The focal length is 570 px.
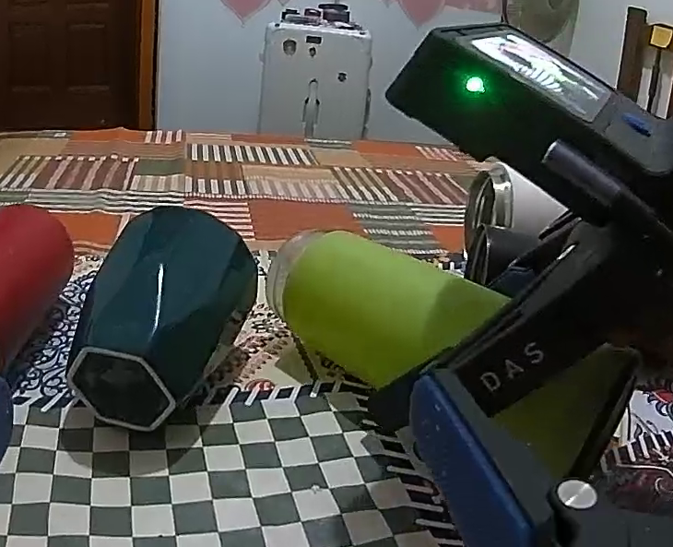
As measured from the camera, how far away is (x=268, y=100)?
184.1 centimetres

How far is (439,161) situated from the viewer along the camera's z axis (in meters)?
1.40

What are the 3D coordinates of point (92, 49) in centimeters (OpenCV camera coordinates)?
(-114.7, -108.4, 239.4)

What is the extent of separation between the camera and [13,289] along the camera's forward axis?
222 mm

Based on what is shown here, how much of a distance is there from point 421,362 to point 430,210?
2.818ft

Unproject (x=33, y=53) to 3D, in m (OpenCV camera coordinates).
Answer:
(-1.444, -1.071, 2.320)

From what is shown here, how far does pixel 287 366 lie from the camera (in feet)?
0.92

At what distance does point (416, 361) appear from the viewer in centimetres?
23.3

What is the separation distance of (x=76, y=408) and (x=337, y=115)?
1.76 m

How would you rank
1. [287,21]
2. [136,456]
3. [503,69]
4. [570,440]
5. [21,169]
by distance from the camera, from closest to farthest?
[503,69], [570,440], [136,456], [21,169], [287,21]

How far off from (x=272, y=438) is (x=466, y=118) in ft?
0.49

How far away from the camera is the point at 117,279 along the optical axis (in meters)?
0.21

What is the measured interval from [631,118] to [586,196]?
0.04m

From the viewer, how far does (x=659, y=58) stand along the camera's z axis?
1.48 metres

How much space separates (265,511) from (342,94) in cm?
179.1

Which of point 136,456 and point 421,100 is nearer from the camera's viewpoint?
point 421,100

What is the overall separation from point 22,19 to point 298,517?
283.3cm

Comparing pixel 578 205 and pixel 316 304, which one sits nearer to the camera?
pixel 578 205

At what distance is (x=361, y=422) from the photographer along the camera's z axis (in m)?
0.25

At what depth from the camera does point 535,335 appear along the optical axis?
148 millimetres

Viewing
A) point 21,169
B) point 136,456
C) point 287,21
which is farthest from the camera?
point 287,21

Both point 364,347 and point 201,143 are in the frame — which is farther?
point 201,143

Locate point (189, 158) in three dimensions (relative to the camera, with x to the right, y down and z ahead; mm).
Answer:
(-313, -248, 1171)
